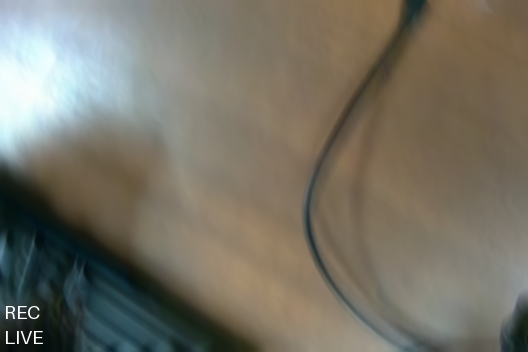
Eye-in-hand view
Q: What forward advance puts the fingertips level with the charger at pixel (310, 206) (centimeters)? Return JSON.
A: {"estimate_cm": 17.9}
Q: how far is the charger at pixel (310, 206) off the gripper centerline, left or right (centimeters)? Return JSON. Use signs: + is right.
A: {"right_cm": 0.8}
